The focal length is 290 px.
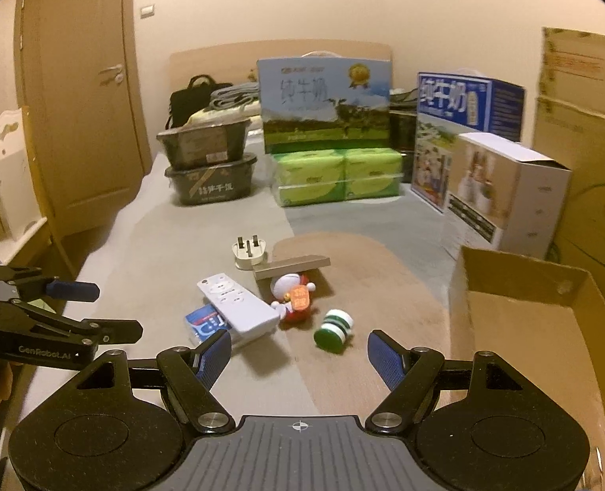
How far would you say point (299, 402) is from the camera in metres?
0.230

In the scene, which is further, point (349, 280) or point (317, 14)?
point (317, 14)

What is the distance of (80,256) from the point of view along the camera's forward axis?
142.6 cm

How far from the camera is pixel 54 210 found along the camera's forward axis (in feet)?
5.016

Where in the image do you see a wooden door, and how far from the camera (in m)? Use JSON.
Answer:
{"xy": [83, 109], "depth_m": 1.287}

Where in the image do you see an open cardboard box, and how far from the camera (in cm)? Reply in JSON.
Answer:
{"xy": [518, 319], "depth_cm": 28.5}

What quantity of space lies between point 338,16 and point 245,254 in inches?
66.70

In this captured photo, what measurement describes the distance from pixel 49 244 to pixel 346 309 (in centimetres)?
131.1

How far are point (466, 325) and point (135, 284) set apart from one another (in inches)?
16.43

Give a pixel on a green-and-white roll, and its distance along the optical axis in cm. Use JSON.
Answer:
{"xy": [336, 327], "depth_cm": 27.1}

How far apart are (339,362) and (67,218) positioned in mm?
2150

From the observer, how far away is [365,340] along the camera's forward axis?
0.944ft

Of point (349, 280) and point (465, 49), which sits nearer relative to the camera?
point (349, 280)

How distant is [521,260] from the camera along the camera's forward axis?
0.951 feet

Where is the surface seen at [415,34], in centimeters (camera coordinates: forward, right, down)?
(129.2, 64.3, -122.0)

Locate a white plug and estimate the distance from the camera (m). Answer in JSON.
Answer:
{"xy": [250, 253], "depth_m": 0.394}

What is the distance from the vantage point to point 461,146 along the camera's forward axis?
349mm

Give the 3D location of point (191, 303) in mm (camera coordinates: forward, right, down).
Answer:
(346, -138, 70)

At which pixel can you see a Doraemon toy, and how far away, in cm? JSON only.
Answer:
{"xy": [296, 301], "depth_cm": 29.8}

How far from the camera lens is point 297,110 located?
0.539 metres

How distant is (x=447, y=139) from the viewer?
0.475 m

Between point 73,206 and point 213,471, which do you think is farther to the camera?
point 73,206

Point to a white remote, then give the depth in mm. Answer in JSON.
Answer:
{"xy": [239, 303], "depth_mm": 265}
